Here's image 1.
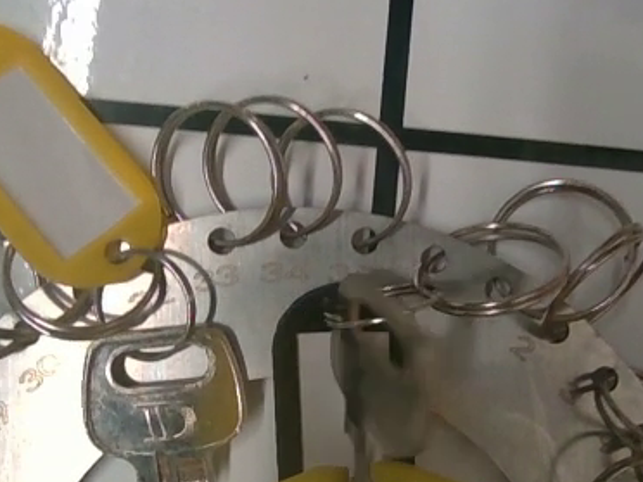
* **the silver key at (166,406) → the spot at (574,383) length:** 0.067 meters
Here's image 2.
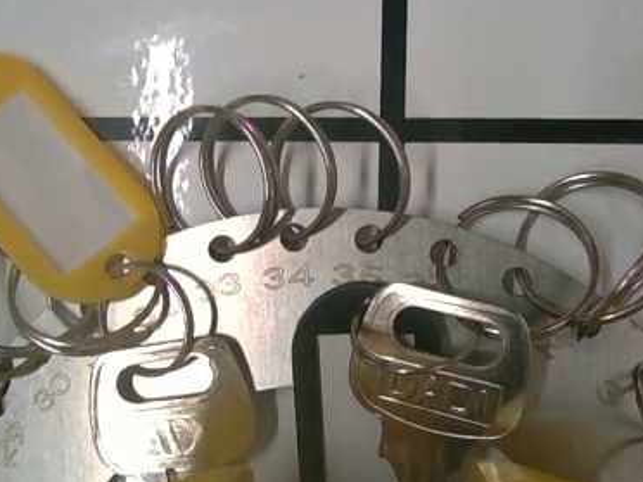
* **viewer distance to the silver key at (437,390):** 0.099 meters
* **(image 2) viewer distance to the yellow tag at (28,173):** 0.111 meters
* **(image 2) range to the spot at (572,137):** 0.103 meters
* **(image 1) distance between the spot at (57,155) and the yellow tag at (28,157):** 0.004 meters
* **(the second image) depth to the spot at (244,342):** 0.108 meters
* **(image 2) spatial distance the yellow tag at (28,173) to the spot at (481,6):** 0.077 meters
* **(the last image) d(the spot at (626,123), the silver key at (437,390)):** 0.049 meters
